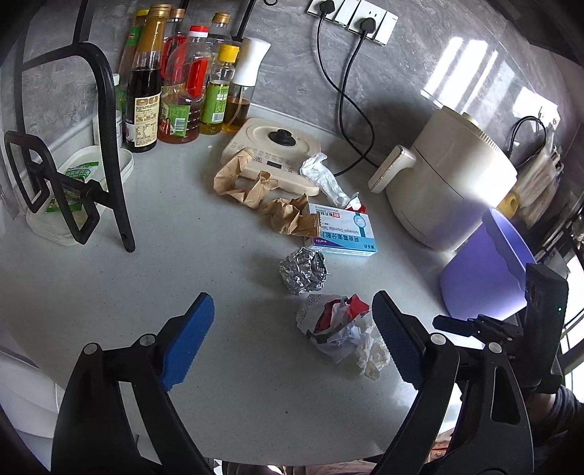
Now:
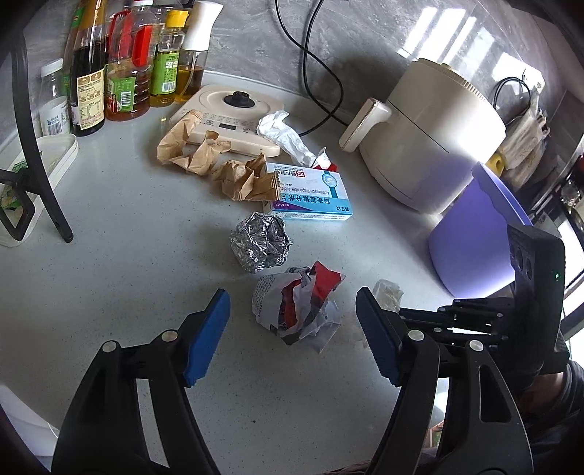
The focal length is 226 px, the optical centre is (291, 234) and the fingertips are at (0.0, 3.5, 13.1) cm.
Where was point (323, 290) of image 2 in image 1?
[353, 311]
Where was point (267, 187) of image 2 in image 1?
[310, 226]
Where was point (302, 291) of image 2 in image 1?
[339, 308]
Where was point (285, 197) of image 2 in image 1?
[323, 234]
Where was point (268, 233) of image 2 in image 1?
[312, 264]
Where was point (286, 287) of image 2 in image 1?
[328, 303]
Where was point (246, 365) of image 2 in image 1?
[286, 365]
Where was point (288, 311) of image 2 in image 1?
[324, 321]
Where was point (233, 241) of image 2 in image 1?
[282, 268]
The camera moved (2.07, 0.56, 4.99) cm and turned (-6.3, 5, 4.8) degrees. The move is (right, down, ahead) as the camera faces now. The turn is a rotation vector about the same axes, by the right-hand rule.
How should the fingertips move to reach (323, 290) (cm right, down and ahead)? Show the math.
In image 1: (353, 311)
Lens distortion: too large to triangulate
Estimated depth ≈ 13.7 cm
Right of the camera = (x - centre x) * depth / focal length = (323 - 291) * 13.7 / 226 = 1.9 cm
Down from the camera = (y - centre y) * depth / focal length = (290 - 234) * 13.7 / 226 = 3.4 cm
From the fingertips = (right, down, depth) - fingertips = (1.9, 3.4, 13.7) - (0.0, 3.5, 13.1) = (1.9, -0.1, 0.6) cm
Would the fingertips close on that exact spot? maybe
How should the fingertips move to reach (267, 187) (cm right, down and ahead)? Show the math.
In image 1: (310, 226)
Lens distortion: small
With the camera's turn undone = (310, 226) rotated by (6.3, -5, -4.8) degrees = (289, 200)
Parallax in x = 289 - 267 = 22 px
Pixels from centre = 289 - 291 = -2 px
Depth = (focal length * move right - pixels from centre * move ahead) / parallax = (226 * 2.07 - (-2) * 4.99) / 22 = (467.82 - (-9.98)) / 22 = 477.8 / 22 = 21.7 cm
Right of the camera = (x - centre x) * depth / focal length = (267 - 291) * 21.7 / 226 = -2.3 cm
Down from the camera = (y - centre y) * depth / focal length = (187 - 234) * 21.7 / 226 = -4.5 cm
From the fingertips = (right, down, depth) - fingertips = (-2.3, -4.5, 21.7) - (0.0, 3.5, 13.1) = (-2.3, -8.0, 8.6) cm
Would the fingertips close on that exact spot? no
